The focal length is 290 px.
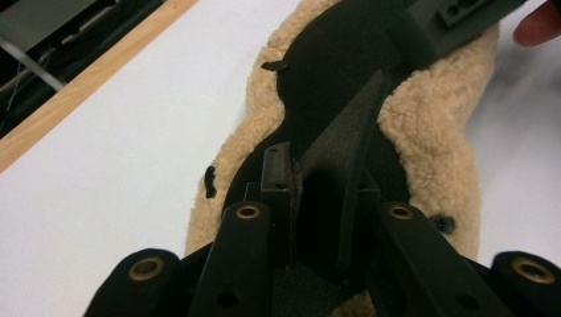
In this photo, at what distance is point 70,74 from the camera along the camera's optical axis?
1.545 m

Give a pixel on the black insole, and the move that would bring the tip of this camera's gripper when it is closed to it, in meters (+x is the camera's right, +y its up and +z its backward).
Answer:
(326, 70), offset (0.015, 0.055, -0.042)

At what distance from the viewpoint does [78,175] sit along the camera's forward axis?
23.4 centimetres

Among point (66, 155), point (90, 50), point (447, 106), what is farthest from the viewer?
point (90, 50)

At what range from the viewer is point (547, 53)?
184 millimetres

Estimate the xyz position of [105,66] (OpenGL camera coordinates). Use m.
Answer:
(-0.214, 0.113, -0.348)

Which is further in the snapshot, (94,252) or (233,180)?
(94,252)

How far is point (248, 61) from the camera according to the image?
0.828 ft

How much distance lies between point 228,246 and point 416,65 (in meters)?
0.112

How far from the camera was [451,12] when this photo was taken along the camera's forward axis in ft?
0.383

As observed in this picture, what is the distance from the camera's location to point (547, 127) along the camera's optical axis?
0.160 metres

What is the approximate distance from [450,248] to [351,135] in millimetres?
33

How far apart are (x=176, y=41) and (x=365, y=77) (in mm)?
236

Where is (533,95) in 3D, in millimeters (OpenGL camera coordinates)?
(152, 38, -172)

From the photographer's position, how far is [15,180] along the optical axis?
0.251 m

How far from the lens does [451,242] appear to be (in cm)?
8.9

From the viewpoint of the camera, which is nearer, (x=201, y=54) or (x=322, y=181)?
(x=322, y=181)

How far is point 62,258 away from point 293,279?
0.186 metres

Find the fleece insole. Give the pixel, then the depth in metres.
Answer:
(422, 132), 0.102 metres
